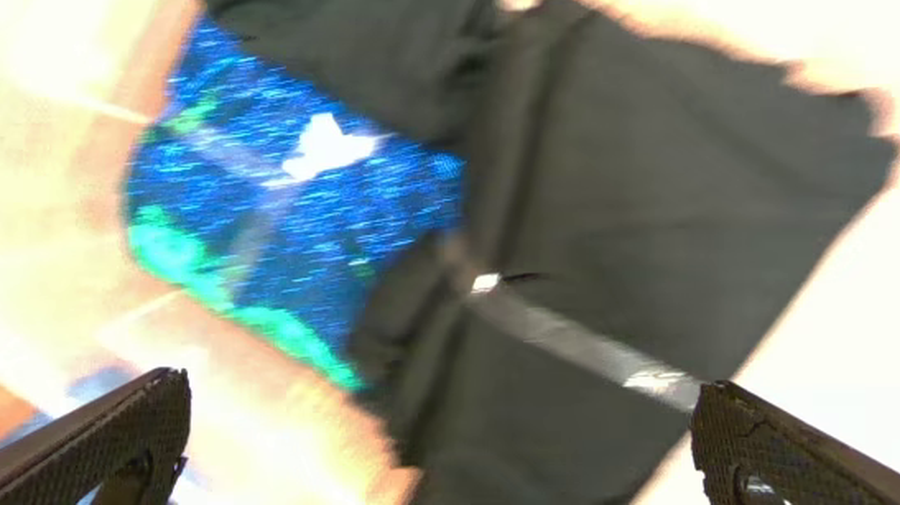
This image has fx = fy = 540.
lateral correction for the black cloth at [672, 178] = right
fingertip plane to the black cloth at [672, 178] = 0.14 meters
